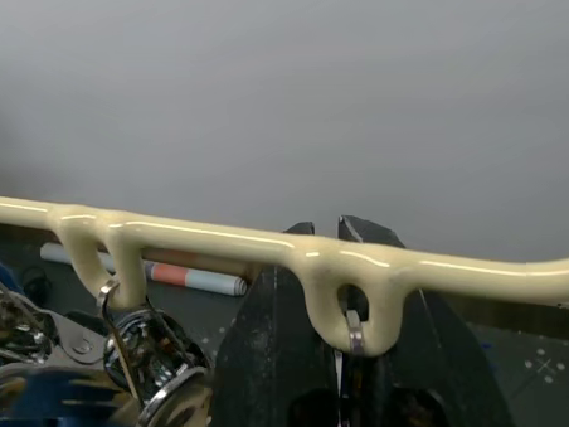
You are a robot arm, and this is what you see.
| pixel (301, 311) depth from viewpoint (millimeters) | 71 |
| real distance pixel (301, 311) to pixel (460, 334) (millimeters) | 22 |
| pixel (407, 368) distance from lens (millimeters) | 63 |
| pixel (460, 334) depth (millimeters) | 69 |
